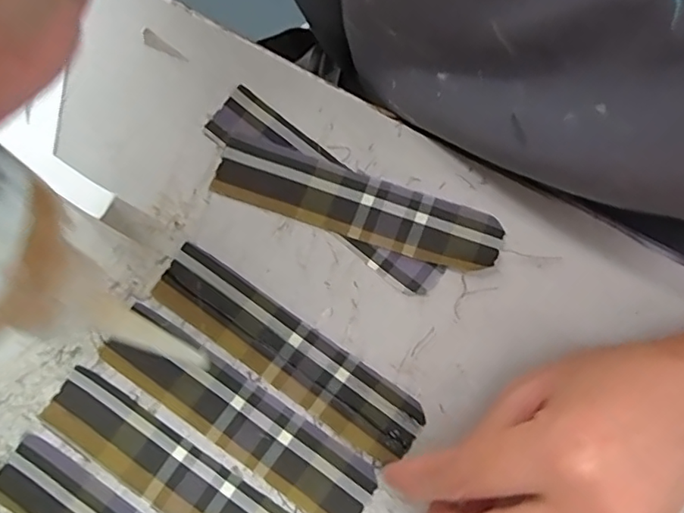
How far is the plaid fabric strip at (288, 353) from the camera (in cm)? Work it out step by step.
Opposite edges: (167, 270), (413, 443)
Actual span ≈ 14.1 cm
Span in the image = √((413 - 167)² + (443 - 270)²) = 301 px
Focal length ≈ 550 px
Distance = focal length × actual span / span in the image = 550 × 14.1 / 301 = 25.8 cm
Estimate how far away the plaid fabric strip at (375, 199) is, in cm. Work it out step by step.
Opposite edges: (221, 162), (499, 251)
Actual span ≈ 14.3 cm
Span in the image = √((499 - 221)² + (251 - 162)²) = 292 px
Distance = focal length × actual span / span in the image = 550 × 14.3 / 292 = 26.9 cm
